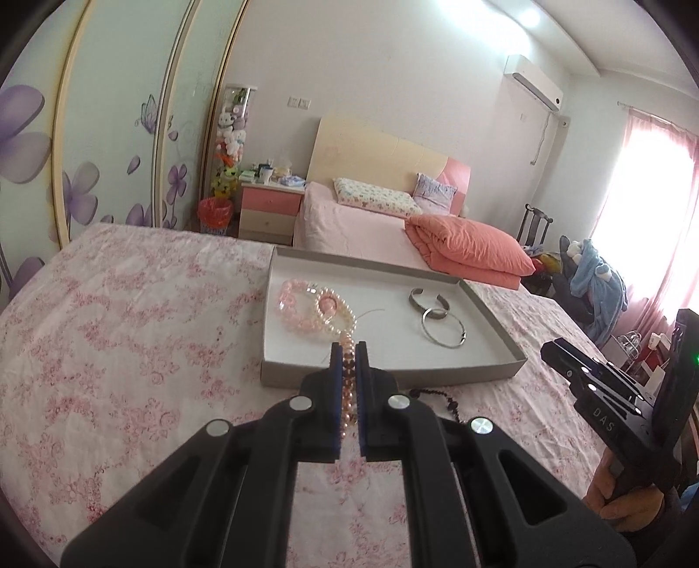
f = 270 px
> Compute the depth of the point at (x=302, y=239) in camera coordinates. Give it in meters. Return JSON.
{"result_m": 1.52}
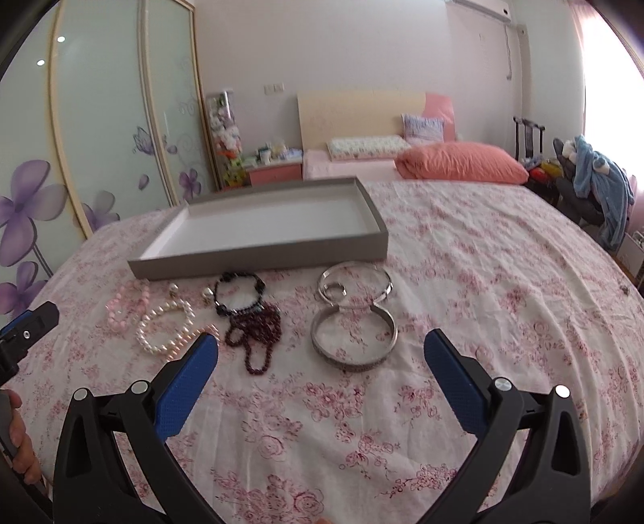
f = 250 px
> Compute the depth of the point at (x=149, y=259) in camera coordinates. Give it in meters. Return JSON.
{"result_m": 0.25}
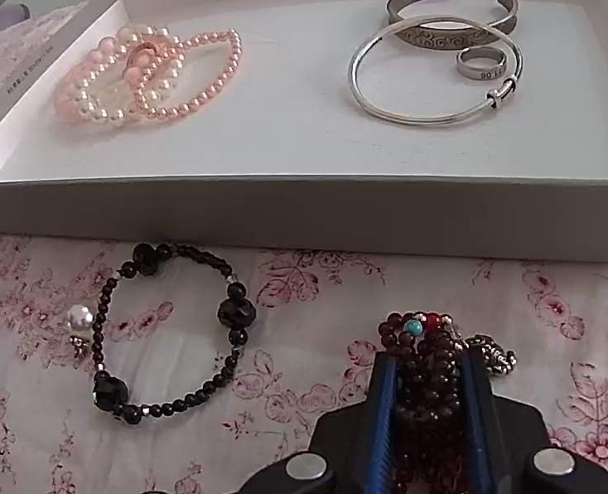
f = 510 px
> Compute the depth of the point at (x=263, y=41) in camera coordinates. Give it in meters. Return JSON.
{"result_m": 0.26}
